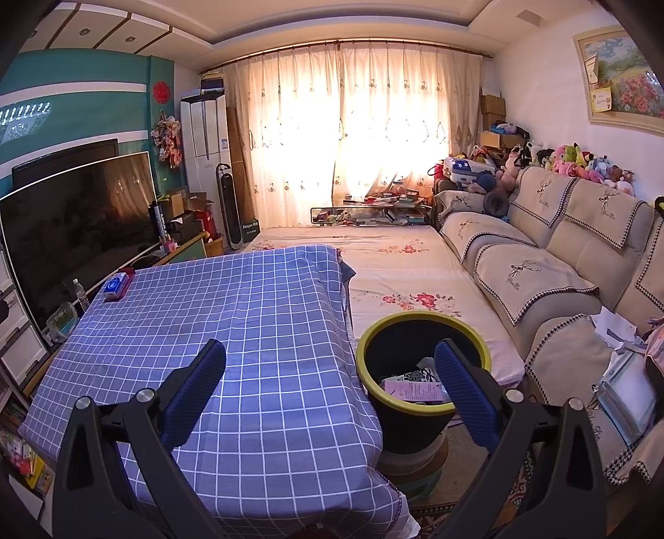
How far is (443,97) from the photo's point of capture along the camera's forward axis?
2.15 m

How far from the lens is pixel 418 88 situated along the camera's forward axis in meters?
2.16

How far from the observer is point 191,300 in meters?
0.48

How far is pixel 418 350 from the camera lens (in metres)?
0.50

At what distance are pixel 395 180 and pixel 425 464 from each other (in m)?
2.77

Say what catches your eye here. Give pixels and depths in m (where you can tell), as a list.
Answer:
- floral mat (398, 264): 1.743 m
- beige sofa (559, 264)

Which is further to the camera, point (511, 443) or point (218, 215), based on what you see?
point (218, 215)

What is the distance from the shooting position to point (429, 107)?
7.376 feet

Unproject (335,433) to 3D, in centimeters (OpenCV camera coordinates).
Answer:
(0.6, 17.4, 23.5)

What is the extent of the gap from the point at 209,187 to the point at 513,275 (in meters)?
2.73

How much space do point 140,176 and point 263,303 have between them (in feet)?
6.82

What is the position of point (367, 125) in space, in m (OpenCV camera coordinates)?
(0.418, -1.603, 2.460)

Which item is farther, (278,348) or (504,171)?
(504,171)

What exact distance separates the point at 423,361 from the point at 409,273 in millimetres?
1168

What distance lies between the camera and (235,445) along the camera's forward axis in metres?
0.22

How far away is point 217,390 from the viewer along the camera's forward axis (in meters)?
0.29

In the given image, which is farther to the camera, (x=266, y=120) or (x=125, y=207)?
(x=266, y=120)

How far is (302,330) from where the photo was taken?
1.292ft
